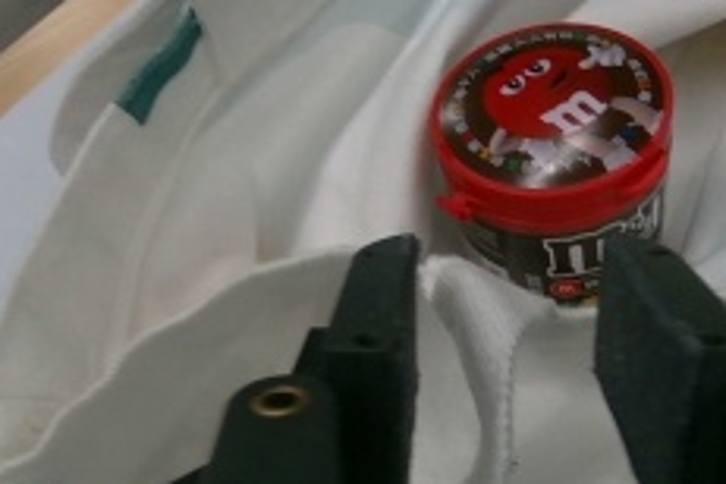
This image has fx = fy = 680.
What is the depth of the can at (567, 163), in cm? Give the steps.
Real size ≈ 5.6 cm
Opposite edges: (441, 163), (667, 163)
Size in the image = 667 - 441 = 226 px
Distance from the camera = focal length × real size / size in the image = 680 × 5.6 / 226 = 16.8 cm
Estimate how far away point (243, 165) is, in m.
0.210
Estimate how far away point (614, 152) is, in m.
0.166
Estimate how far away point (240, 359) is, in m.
0.162
